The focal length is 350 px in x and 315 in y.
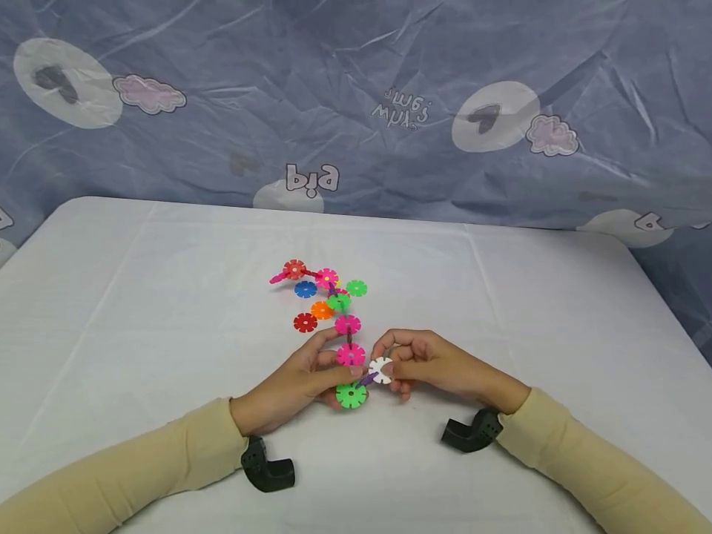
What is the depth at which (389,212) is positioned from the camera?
0.72 m

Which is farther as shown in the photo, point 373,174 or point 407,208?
point 407,208

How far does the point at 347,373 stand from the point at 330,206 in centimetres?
41.5

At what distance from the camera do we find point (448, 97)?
52.4 cm

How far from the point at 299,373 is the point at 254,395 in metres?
0.05

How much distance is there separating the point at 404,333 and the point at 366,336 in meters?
0.09

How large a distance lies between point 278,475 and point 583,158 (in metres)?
0.57

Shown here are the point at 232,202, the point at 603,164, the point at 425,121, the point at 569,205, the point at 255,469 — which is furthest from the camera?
the point at 232,202

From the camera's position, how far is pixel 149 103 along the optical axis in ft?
1.66

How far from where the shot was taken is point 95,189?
61.3 centimetres

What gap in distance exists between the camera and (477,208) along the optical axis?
2.310 ft

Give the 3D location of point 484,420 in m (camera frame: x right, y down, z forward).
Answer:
(0.130, 0.174, 0.362)

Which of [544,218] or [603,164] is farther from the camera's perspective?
[544,218]

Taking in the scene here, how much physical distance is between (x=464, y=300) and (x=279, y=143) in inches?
15.91

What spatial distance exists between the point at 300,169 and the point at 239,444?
47.8 centimetres

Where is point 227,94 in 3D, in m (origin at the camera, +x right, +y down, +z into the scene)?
(-0.187, -0.278, 0.502)

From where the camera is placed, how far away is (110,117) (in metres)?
0.52

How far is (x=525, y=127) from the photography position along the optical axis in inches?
22.11

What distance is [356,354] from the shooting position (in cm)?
40.1

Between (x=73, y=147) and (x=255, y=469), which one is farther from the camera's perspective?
(x=73, y=147)

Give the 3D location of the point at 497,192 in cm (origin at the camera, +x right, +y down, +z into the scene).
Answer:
(24.7, -14.5, 62.5)

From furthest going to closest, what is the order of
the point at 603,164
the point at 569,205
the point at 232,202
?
the point at 232,202 > the point at 569,205 > the point at 603,164

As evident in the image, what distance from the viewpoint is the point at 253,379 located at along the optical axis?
41.6cm
